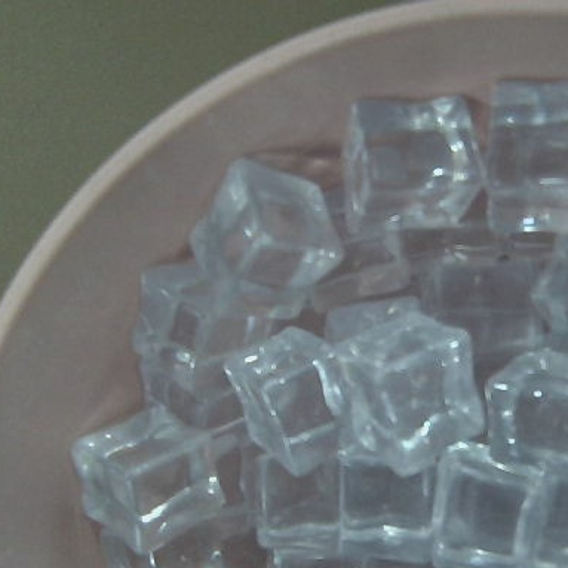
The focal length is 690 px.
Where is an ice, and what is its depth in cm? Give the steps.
Location: (410, 152)
Edge pixels: (344, 166), (479, 158)
Span in the image = sqrt((479 - 344)^2 + (166 - 158)^2) = 135 px
Actual span: about 2.6 cm
Distance = focal length * actual span / span in the image = 690 * 2.6 / 135 = 13.3 cm
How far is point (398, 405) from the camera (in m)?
0.138
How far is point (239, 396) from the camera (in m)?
0.148
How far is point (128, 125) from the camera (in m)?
0.210
